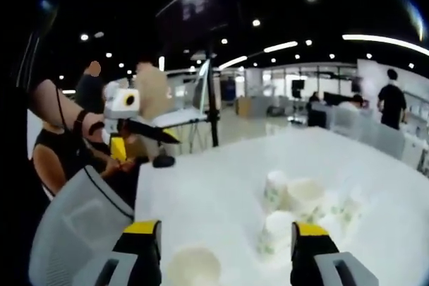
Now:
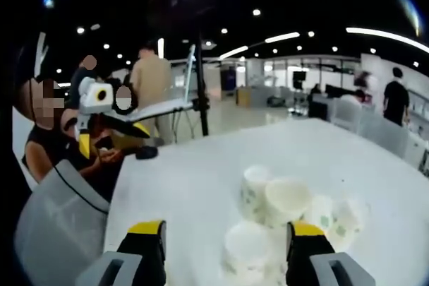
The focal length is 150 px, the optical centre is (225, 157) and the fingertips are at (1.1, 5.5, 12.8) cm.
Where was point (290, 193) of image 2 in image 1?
[309, 190]
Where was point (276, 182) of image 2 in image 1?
[296, 182]
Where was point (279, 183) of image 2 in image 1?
[299, 183]
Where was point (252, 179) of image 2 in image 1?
[277, 179]
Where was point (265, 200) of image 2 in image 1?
[288, 196]
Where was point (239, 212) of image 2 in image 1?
[262, 209]
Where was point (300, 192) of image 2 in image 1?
[317, 188]
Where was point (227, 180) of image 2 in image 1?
[248, 183]
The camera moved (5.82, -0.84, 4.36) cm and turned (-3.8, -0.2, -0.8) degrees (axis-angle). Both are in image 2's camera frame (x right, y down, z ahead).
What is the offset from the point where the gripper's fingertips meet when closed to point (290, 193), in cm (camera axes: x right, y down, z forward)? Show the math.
Match in image 1: (309, 190)
Lens distortion: too large to triangulate
Estimated depth ≈ 20.4 cm
Right of the camera ≈ 9.7 cm
Down from the camera ≈ 5.4 cm
From the fingertips = (right, down, depth) − fingertips = (9.7, 5.4, 20.4) − (1.1, 5.5, 12.8) = (8.6, -0.1, 7.6) cm
Between the fingers? no
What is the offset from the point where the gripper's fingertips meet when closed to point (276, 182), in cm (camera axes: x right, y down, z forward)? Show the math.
Match in image 1: (296, 182)
Lens distortion: too large to triangulate
Estimated depth ≈ 22.7 cm
Right of the camera ≈ 8.2 cm
Down from the camera ≈ 4.0 cm
From the fingertips = (right, down, depth) − fingertips = (8.2, 4.0, 22.7) − (1.1, 5.5, 12.8) = (7.1, -1.5, 9.9) cm
Between the fingers? no
